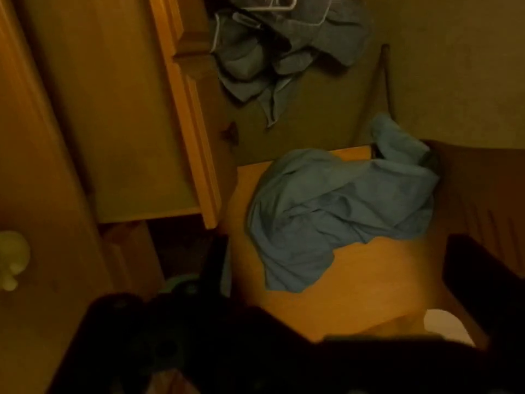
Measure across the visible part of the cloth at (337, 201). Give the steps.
Actual span ≈ 34.3 cm
Opposite edges: (253, 241), (432, 157)
Span in pixels = √((432 − 253)² + (241 − 157)²) = 198 px
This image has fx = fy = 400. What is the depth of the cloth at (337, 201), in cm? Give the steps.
Depth = focal length × actual span / span in pixels = 400 × 34.3 / 198 = 69.3 cm
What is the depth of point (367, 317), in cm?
84.5
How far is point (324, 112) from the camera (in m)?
1.091
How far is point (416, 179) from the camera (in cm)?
66.5
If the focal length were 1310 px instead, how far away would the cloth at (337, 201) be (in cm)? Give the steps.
Depth = focal length × actual span / span in pixels = 1310 × 34.3 / 198 = 226.9 cm
